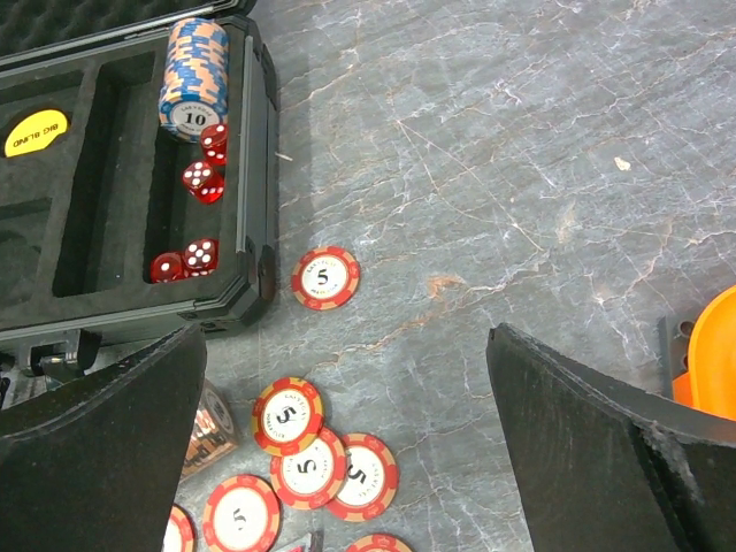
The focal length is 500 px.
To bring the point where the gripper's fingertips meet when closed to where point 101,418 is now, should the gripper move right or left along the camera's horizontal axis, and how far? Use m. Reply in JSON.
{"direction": "left", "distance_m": 0.040}

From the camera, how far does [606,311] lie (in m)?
0.253

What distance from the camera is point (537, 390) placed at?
0.112m

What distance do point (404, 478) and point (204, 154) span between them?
8.21 inches

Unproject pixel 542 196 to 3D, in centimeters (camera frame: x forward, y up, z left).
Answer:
(28.6, 4.5, -9.9)

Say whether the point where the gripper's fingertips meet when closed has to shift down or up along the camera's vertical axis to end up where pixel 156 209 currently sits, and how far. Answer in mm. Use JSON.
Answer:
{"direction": "up", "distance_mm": 54}

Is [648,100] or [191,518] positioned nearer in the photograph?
[191,518]

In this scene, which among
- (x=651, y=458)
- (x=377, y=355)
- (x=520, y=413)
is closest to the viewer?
(x=651, y=458)

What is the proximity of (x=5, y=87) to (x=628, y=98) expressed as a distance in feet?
1.361

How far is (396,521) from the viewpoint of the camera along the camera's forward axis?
0.229m

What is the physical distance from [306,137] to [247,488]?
22.0 centimetres

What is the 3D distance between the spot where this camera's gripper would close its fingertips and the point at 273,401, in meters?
0.127

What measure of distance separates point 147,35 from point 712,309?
36.4 centimetres

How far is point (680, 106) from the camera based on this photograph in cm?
29.5

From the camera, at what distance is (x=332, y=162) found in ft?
1.059

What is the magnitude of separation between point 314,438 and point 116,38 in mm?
298

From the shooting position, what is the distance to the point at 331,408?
0.839 feet

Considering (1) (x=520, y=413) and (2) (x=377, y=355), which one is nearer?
(1) (x=520, y=413)

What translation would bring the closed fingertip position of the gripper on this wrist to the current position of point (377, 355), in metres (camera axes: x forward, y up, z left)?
(0.114, -0.025, -0.012)

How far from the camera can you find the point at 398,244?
0.948ft

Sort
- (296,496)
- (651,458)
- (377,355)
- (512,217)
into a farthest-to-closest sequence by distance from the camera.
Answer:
(512,217) > (377,355) > (296,496) > (651,458)

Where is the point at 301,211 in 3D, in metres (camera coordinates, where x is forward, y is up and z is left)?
(0.311, 0.041, 0.042)

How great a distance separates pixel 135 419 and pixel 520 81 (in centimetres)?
30.9

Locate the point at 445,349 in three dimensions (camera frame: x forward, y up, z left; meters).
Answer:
(0.259, -0.038, -0.040)

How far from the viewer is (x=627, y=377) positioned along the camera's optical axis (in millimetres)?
238

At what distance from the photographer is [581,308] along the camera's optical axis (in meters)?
0.256

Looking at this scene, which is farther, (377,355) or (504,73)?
(504,73)
